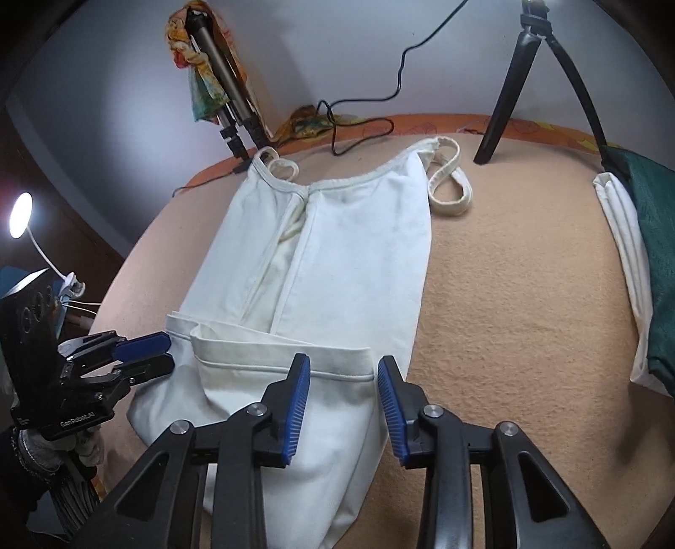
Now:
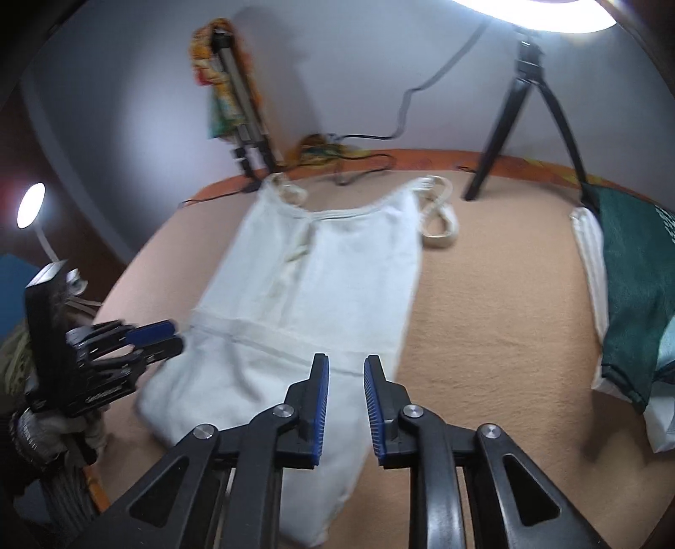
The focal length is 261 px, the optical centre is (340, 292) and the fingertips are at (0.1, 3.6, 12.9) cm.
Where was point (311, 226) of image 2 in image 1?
[304, 201]
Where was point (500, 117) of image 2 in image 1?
[511, 74]
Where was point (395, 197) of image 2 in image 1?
[398, 162]
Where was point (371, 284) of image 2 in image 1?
[376, 261]
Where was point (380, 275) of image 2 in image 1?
[386, 250]
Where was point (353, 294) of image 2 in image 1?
[355, 274]
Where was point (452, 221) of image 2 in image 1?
[465, 186]
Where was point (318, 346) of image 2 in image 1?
[316, 339]
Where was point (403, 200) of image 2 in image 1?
[408, 164]
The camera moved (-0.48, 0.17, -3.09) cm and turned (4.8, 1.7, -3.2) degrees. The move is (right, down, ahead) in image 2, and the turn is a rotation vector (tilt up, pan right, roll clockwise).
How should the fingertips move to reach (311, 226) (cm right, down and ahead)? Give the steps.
Match in image 1: (304, 201)
Lens distortion: small
Without the rotation = (304, 201) rotated by (-4.8, -1.7, 3.2) degrees = (302, 223)
Parallax in x = 302 - 311 = -9 px, too small to triangulate
Depth ≈ 26.9 cm
Right of the camera = (x - centre x) * depth / focal length = (311 - 340) * 26.9 / 261 = -3.0 cm
Down from the camera = (y - centre y) * depth / focal length = (226 - 292) * 26.9 / 261 = -6.8 cm
From the fingertips = (right, down, depth) - fingertips = (-3.0, -6.8, 26.9) - (0.1, 3.6, 12.9) = (-3.1, -10.4, 14.0) cm
Would closing now pinch that exact spot? no
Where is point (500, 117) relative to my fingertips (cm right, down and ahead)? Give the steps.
Match in image 1: (511, 74)
Lens distortion: too large to triangulate
Depth ≈ 17.3 cm
Right of the camera ≈ 15.5 cm
Down from the camera ≈ -16.9 cm
From the fingertips = (right, down, depth) - fingertips = (15.5, -16.9, 17.3) - (0.1, 3.6, 12.9) = (15.4, -20.5, 4.4) cm
Would closing now pinch that exact spot? no
